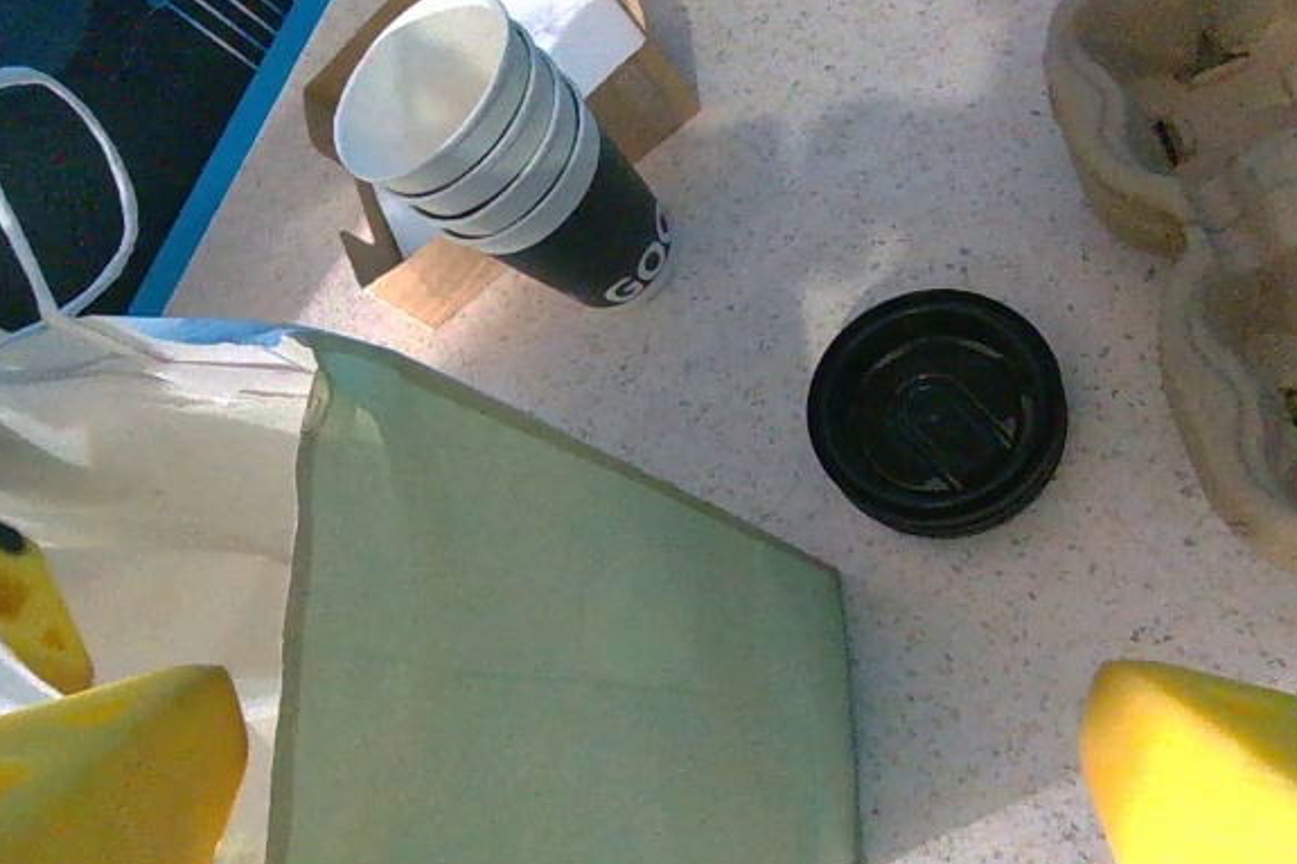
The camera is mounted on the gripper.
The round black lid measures 90 mm across.
